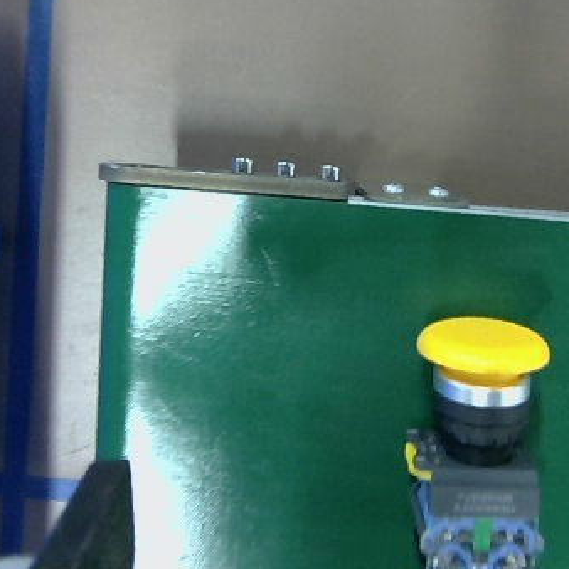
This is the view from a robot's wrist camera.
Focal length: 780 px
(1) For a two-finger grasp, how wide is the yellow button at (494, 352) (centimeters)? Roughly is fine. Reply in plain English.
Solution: The breadth of the yellow button at (494, 352) is about 2 centimeters.
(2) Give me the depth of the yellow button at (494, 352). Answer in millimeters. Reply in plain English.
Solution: From the viewpoint of this photo, the yellow button at (494, 352) is 249 millimeters away.
